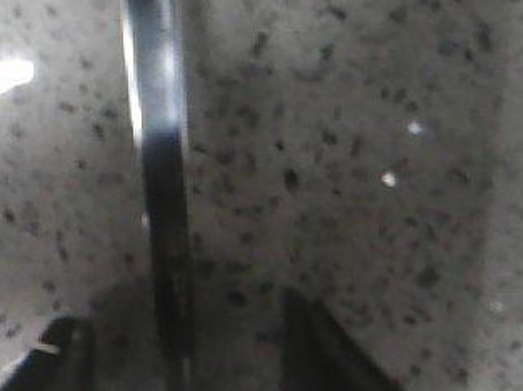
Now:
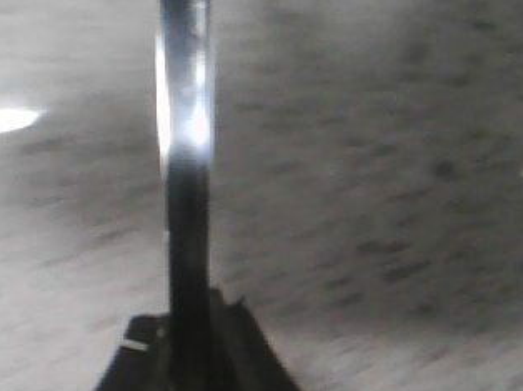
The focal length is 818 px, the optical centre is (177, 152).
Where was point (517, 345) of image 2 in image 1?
hidden
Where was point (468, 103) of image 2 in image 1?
[318, 103]
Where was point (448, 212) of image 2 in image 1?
[296, 226]
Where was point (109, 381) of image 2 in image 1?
on the gripper
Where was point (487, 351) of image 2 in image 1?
hidden
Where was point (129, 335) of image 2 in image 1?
on the gripper
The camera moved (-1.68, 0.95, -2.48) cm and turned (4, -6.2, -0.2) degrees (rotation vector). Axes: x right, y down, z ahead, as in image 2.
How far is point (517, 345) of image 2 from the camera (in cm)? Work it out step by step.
Match in image 1: hidden, so can't triangulate
Estimated depth: about 15.3 cm
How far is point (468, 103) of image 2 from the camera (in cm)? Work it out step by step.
Match in image 1: (318, 103)
Lens distortion: small
Corrected for the turn = (318, 103) rotated by (-4, 6.2, 0.2) degrees = (411, 160)
Shift in x = 411 - 468 = -57 px
Pixels from centre = 411 - 177 = 234 px
Depth = (focal length * move right - pixels from centre * move ahead) / shift = (818 * (-1.68) - 234 * (-2.48)) / (-57) = (-1374.24 - (-580.32)) / (-57) = -793.92 / (-57) = 13.9 cm
